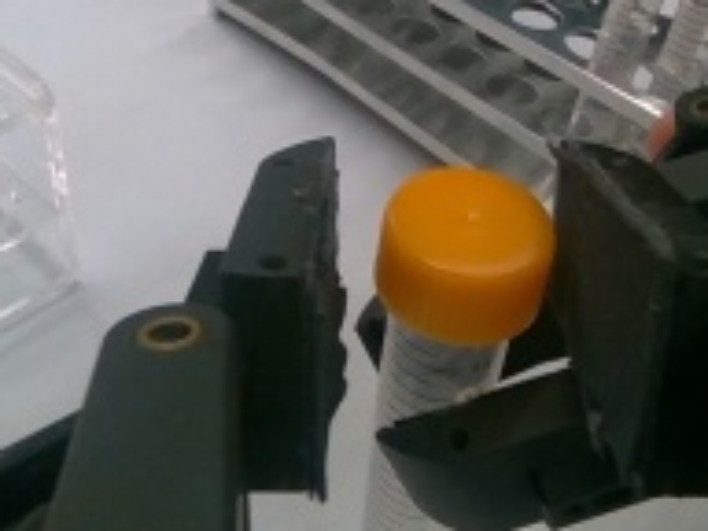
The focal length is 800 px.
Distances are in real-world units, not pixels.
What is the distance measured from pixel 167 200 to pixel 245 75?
8.4 centimetres

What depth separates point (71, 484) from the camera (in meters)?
0.054

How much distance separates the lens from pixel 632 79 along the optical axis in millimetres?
237

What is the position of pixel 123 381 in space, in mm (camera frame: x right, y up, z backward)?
(-18, -9, -65)

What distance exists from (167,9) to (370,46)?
0.123 meters

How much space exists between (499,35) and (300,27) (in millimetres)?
108

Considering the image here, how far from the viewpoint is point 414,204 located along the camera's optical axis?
99 mm

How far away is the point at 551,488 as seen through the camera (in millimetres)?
107

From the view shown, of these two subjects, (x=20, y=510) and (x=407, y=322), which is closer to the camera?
(x=20, y=510)

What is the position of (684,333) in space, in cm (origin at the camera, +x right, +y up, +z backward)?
(3.0, -0.6, -7.2)

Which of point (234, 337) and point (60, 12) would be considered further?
point (60, 12)

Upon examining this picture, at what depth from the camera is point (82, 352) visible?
0.237 meters

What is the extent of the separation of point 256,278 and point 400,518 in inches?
3.04

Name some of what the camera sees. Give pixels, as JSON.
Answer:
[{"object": "orange-capped clear plastic tube", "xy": [444, 363]}]

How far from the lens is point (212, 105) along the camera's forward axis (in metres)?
0.323

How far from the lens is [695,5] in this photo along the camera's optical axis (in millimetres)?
234

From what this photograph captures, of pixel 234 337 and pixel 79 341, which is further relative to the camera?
pixel 79 341

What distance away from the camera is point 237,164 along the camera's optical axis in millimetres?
301
